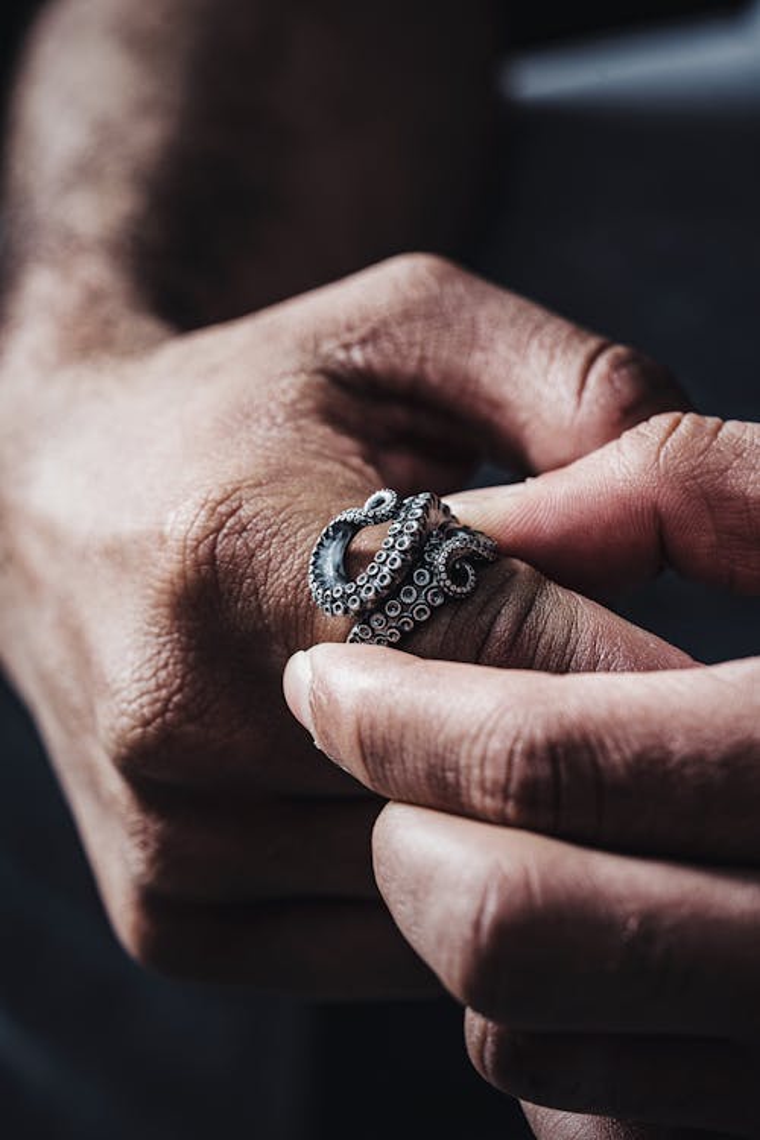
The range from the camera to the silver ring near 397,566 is 24.5 cm.
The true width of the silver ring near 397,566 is 2.6 cm.
